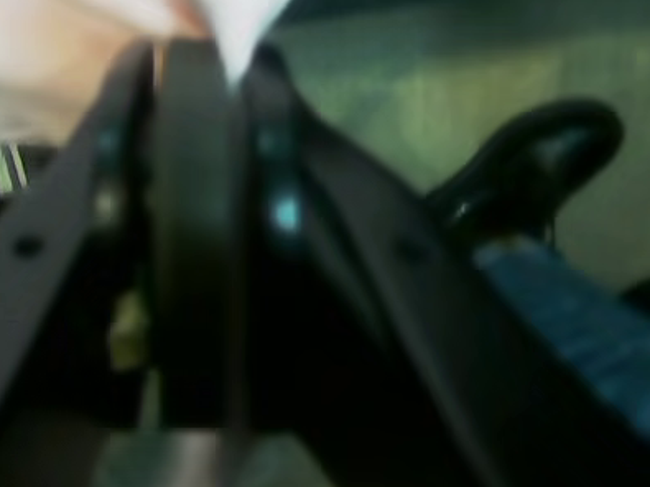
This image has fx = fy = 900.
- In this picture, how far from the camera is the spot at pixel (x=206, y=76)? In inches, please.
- roughly 3.9 in
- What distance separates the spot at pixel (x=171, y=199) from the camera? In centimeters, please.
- roughly 8.8 cm
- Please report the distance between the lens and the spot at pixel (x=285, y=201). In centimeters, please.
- roughly 9.1 cm
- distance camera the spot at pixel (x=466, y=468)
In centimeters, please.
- roughly 6.5 cm
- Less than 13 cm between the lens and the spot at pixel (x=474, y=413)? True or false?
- true
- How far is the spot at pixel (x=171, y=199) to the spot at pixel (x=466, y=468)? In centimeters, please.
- roughly 3.9 cm
